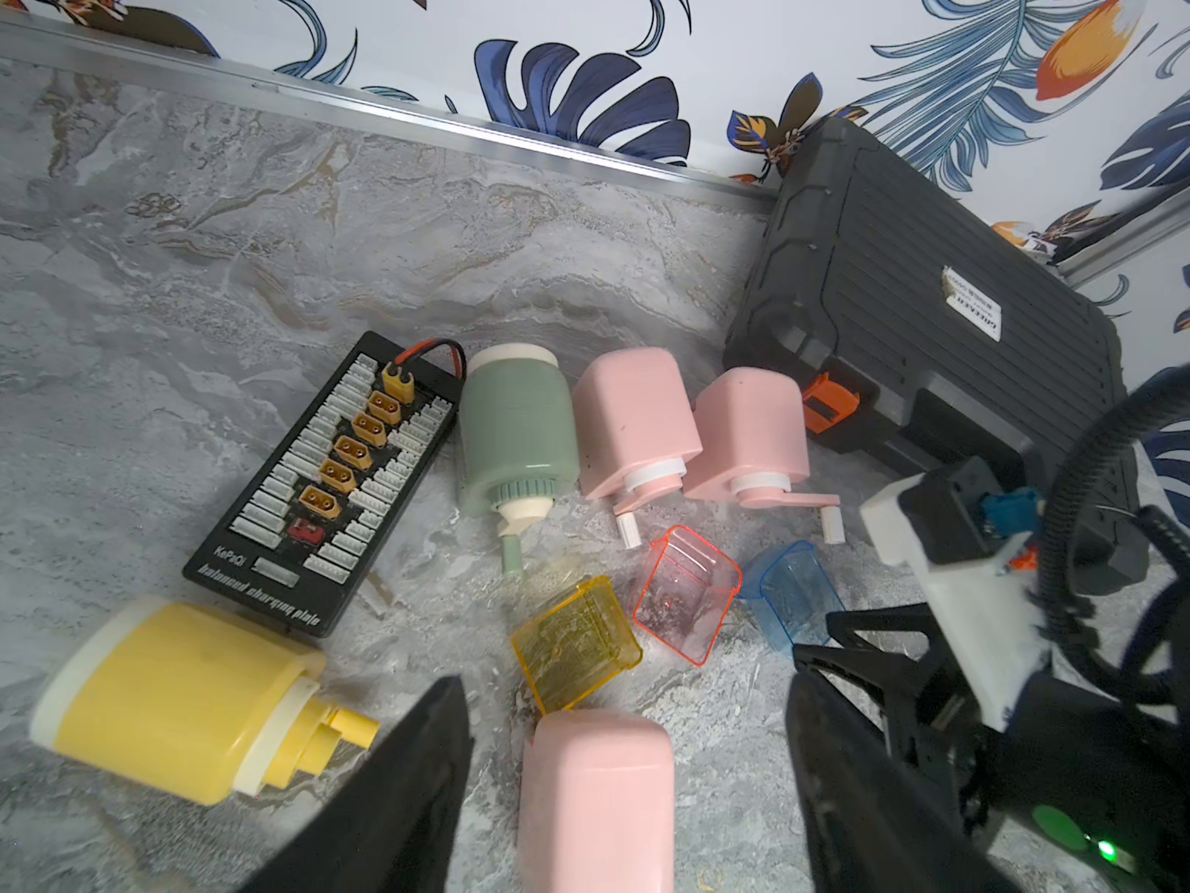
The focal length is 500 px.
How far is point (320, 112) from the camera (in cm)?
35.2
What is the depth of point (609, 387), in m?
0.267
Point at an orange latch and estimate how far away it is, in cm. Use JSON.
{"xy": [831, 401], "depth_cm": 35.3}
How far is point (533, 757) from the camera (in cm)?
22.7
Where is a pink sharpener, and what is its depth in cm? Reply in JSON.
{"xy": [747, 469], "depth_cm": 28.6}
